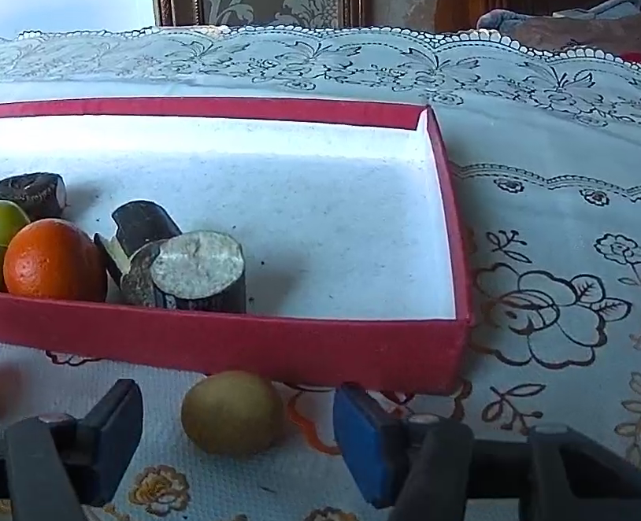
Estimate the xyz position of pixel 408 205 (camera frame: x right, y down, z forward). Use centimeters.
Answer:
(4.5, -2.8, 30.0)

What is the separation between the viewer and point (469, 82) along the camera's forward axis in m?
0.492

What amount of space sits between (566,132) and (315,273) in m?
0.254

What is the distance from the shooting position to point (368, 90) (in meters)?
0.465

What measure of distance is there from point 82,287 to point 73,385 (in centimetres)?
3.6

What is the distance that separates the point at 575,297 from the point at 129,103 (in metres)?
0.276

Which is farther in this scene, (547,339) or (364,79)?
(364,79)

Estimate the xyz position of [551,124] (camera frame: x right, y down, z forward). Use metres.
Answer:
(0.175, -0.099, 0.409)

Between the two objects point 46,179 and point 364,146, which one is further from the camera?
point 364,146

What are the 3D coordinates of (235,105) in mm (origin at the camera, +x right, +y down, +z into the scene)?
(-49, -92, 338)

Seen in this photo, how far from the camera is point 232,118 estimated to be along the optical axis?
340mm

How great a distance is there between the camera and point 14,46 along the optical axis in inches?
25.73

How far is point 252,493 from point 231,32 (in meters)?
0.575

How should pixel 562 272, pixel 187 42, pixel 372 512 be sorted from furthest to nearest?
pixel 187 42, pixel 562 272, pixel 372 512

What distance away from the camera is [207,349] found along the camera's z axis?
0.189 meters

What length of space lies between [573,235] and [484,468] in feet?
0.742

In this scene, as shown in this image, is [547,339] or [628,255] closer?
[547,339]

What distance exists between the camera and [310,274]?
25.0 centimetres

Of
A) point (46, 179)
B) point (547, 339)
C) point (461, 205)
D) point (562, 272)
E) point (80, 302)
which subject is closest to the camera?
point (80, 302)

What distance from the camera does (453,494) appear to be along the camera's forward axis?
73 mm

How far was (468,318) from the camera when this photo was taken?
0.585 ft

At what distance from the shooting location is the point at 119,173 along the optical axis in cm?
32.7

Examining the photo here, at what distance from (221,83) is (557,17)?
944 mm
